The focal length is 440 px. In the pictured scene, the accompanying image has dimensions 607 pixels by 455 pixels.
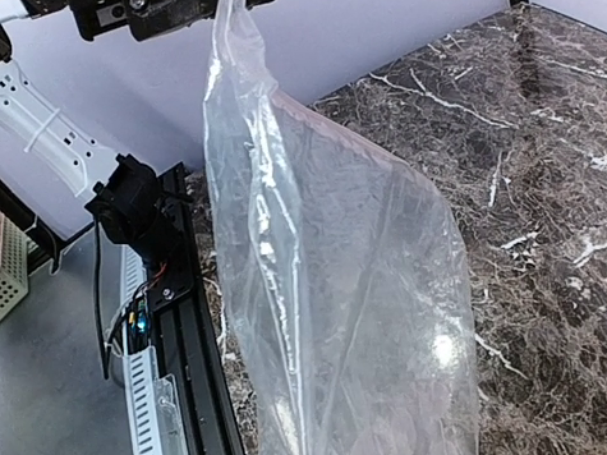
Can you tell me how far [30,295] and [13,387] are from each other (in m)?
0.20

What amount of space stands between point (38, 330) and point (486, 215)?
667mm

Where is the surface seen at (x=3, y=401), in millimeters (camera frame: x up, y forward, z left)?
(-265, 537, 474)

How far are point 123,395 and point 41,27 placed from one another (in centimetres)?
52.7

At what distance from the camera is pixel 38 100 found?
42.0cm

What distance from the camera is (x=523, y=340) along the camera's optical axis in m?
0.32

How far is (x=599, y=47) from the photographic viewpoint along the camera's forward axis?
20.18 inches

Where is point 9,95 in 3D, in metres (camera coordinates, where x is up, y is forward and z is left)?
(0.150, 0.394, 0.322)

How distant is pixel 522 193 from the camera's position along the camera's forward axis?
1.360ft

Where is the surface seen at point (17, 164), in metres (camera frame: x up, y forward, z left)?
(0.114, 0.633, 0.486)

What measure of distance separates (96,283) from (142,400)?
226mm

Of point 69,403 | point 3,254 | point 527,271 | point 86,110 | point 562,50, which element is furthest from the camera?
point 3,254

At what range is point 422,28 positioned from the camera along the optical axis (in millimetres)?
719

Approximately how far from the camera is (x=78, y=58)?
571mm

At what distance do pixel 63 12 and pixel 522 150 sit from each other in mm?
643

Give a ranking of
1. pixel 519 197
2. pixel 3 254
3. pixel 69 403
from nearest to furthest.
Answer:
1. pixel 519 197
2. pixel 69 403
3. pixel 3 254

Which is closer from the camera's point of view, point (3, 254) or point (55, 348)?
point (55, 348)

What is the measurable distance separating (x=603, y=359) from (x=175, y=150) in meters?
0.68

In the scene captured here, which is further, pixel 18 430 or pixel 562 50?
pixel 562 50

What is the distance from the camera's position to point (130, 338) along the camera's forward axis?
0.51m

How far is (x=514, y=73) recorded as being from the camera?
0.55m

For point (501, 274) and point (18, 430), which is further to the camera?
point (18, 430)

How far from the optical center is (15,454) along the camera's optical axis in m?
0.46
